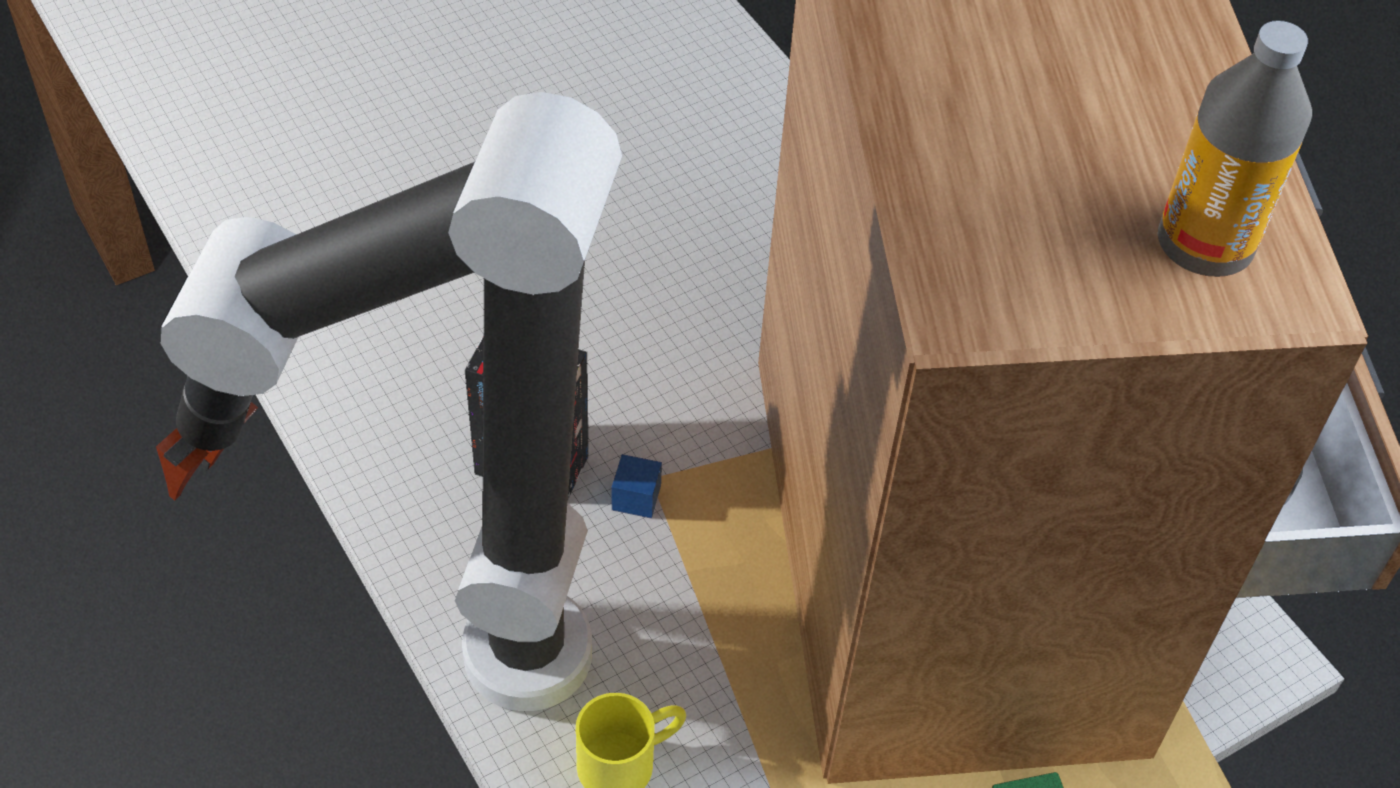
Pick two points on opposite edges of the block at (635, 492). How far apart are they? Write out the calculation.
Physical span: about 5.7 cm
Opposite edges: (631, 513), (642, 458)
Span in pixels = sqrt((642 - 631)^2 + (513 - 458)^2) = 56 px
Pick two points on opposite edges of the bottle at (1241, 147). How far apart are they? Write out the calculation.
Physical span: about 6.8 cm
Opposite edges: (1192, 128), (1291, 167)
Span in pixels = sqrt((1291 - 1192)^2 + (167 - 128)^2) = 106 px
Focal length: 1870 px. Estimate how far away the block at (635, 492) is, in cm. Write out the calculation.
Depth = focal length * physical span / span in pixels = 1870 * 5.7 / 56 = 190.3 cm
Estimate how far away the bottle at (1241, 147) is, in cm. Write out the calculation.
Depth = focal length * physical span / span in pixels = 1870 * 6.8 / 106 = 120.0 cm
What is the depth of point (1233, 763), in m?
2.76
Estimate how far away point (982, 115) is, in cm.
138.5
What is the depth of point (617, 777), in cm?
166.8
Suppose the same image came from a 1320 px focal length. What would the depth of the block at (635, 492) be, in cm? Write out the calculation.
Depth = focal length * physical span / span in pixels = 1320 * 5.7 / 56 = 134.4 cm
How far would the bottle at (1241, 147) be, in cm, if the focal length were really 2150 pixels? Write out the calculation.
Depth = focal length * physical span / span in pixels = 2150 * 6.8 / 106 = 137.9 cm
